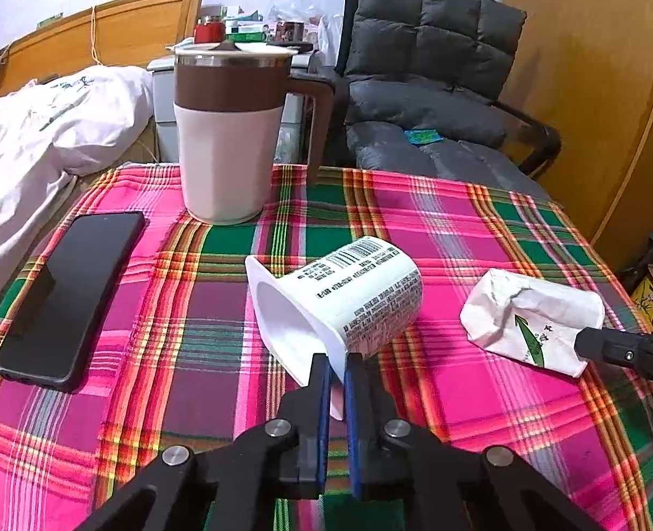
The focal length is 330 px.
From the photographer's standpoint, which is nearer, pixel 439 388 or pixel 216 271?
pixel 439 388

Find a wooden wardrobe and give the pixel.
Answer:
(601, 61)

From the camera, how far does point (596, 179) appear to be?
1.601ft

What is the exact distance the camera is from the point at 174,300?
19.2 centimetres

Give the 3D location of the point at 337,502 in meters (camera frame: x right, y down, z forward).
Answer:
(0.004, 0.103, 0.118)

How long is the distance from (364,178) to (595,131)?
1.868ft

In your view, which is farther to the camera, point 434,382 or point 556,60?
point 556,60

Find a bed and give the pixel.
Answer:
[21,142]

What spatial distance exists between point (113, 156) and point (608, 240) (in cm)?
109.3

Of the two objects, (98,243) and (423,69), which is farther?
(423,69)

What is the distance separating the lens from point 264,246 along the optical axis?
0.24 metres

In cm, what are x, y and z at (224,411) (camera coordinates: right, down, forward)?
(-5.1, 7.0, 14.5)

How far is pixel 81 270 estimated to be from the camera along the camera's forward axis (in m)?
0.19

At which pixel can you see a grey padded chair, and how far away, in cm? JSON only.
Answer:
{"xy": [429, 93], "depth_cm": 67.5}

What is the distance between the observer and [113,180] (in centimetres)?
29.2

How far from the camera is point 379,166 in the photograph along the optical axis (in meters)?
0.50

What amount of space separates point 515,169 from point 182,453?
73.3cm

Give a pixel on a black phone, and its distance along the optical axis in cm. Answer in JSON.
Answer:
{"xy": [68, 293], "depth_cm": 17.6}

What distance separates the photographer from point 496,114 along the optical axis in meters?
0.70

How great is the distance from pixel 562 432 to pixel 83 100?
1012 millimetres

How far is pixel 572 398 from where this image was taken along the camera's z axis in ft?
0.53

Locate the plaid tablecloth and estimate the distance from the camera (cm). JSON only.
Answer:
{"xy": [139, 384], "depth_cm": 14.7}

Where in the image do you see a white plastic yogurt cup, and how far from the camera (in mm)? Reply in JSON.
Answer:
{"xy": [343, 297], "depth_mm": 122}
